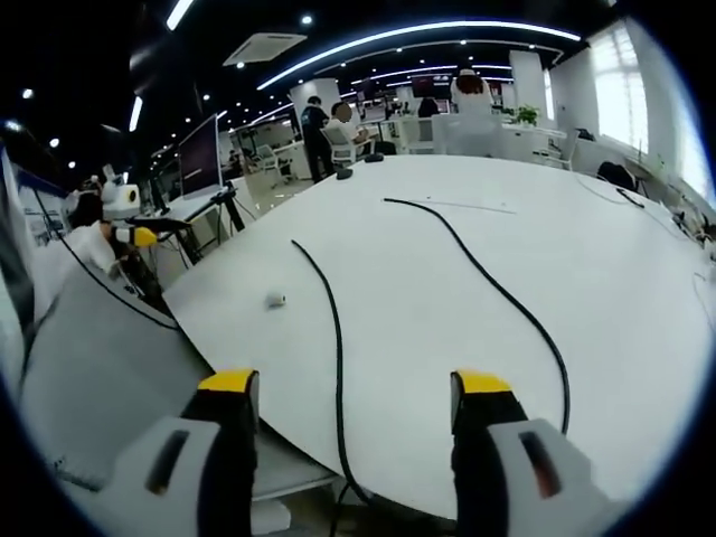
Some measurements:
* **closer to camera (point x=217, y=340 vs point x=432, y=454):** Point x=432, y=454.
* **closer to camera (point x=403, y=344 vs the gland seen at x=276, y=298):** Point x=403, y=344.
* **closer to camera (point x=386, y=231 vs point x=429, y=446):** Point x=429, y=446.
